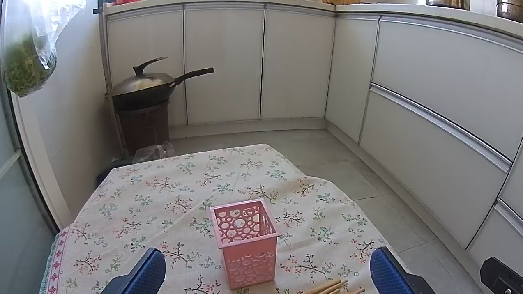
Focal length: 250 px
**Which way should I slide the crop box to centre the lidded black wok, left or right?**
left

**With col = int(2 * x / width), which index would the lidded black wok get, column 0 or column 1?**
column 0

